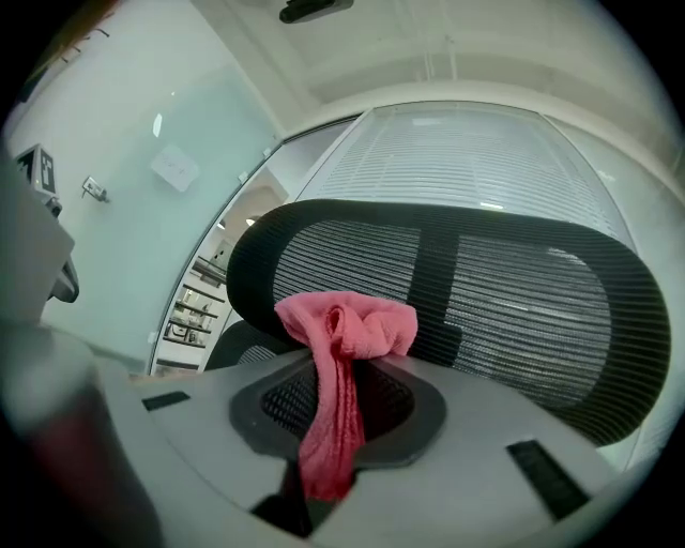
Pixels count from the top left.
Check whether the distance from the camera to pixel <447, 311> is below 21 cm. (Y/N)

Y

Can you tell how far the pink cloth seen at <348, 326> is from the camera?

9.7 cm

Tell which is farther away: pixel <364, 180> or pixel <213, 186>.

pixel <213, 186>

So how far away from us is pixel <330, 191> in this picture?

51.2 cm

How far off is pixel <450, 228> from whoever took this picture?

11.8 cm

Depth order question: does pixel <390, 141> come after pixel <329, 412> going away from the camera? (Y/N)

Y

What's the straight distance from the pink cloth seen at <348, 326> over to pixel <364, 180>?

50.4 cm

